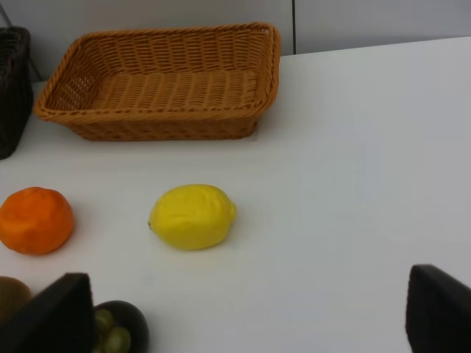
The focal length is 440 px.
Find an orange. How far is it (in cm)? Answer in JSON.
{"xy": [37, 216], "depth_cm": 43.7}
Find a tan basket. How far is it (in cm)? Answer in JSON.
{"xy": [202, 82], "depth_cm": 64.4}
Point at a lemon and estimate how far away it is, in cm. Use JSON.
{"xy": [192, 216], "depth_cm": 42.1}
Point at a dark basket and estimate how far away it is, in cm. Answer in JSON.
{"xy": [15, 84], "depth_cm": 58.4}
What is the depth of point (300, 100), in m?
0.594
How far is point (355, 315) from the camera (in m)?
0.385
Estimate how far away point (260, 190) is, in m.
0.493
